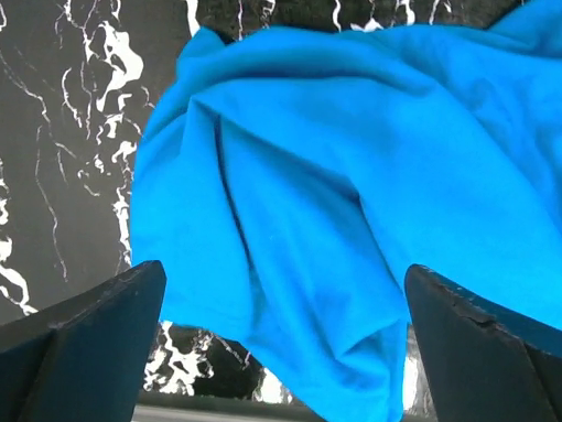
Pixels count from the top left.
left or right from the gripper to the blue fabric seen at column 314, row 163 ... right
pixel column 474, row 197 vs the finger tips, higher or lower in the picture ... higher
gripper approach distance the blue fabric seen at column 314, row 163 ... 4.3 inches
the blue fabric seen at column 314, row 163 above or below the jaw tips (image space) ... above
